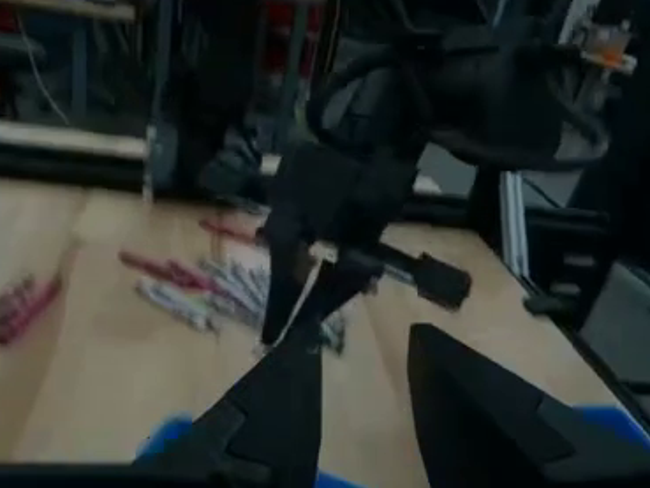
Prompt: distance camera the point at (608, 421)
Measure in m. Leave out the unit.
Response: 0.361

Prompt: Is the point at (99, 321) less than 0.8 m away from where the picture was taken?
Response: yes

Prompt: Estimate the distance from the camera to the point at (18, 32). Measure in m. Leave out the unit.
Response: 2.921

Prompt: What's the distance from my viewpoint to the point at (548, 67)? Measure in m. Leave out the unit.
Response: 0.292

